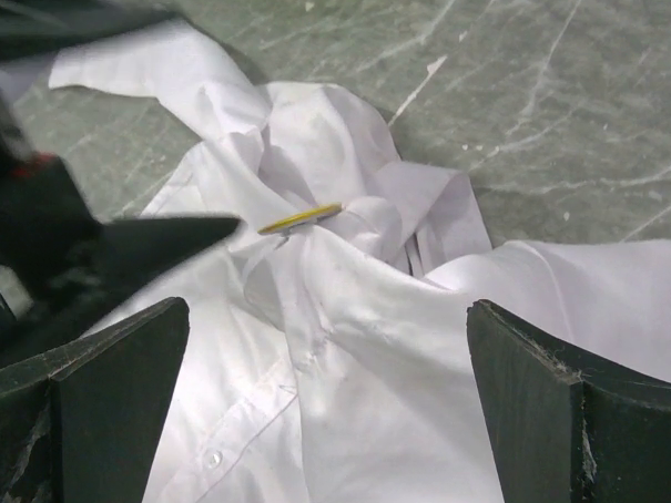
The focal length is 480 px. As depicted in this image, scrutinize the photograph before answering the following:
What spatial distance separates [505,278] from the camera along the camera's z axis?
0.189 metres

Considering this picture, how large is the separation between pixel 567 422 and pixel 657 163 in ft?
0.986

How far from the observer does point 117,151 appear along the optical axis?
0.522 m

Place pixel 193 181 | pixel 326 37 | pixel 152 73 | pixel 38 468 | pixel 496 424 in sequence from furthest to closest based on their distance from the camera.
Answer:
pixel 152 73
pixel 326 37
pixel 193 181
pixel 496 424
pixel 38 468

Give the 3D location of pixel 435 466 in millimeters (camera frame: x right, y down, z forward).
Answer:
(42, 91, 203)

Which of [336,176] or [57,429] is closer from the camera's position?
[57,429]

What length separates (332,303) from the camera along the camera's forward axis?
197 mm

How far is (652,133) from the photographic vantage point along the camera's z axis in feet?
1.050

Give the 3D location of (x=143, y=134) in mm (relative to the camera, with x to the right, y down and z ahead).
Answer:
(-205, -125, 517)

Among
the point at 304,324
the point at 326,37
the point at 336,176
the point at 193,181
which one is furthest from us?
the point at 326,37

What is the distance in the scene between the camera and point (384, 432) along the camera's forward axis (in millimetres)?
201

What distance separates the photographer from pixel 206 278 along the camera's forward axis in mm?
390

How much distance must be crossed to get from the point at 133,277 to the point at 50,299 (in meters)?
0.034

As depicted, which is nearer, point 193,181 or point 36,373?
point 36,373

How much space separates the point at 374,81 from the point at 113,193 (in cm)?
28.5

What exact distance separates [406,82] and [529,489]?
373 millimetres

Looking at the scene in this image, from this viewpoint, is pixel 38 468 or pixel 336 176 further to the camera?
pixel 336 176

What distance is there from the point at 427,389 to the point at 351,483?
0.054m

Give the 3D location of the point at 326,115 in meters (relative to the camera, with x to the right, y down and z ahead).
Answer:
(-0.006, -0.091, 0.323)

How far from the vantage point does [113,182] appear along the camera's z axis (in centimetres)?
50.3

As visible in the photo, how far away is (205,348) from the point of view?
0.367 meters

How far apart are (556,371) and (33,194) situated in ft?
0.673

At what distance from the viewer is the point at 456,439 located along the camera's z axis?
200mm
